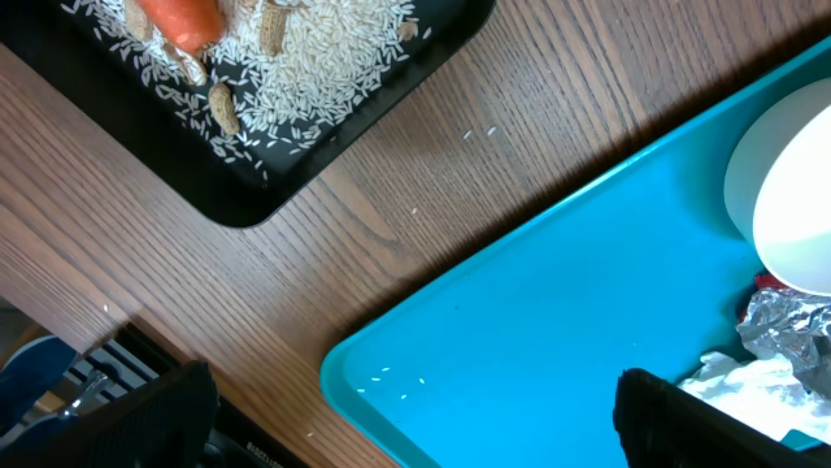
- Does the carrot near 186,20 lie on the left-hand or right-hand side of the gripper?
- left
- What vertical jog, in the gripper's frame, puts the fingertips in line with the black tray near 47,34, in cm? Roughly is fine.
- 7 centimetres up
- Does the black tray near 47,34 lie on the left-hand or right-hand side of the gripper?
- left
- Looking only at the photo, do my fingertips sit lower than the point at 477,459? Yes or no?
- no
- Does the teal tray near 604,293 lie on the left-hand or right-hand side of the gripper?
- right
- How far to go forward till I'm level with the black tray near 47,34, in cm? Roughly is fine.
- ~17 centimetres
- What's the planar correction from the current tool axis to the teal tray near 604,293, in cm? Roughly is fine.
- 13 centimetres right, then 9 centimetres down
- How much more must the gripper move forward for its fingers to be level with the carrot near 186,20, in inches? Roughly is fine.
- ~5 inches
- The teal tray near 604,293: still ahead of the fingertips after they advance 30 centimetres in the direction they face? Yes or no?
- no
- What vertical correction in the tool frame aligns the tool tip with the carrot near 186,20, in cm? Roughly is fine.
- 8 centimetres up
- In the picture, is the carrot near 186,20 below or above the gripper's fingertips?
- above
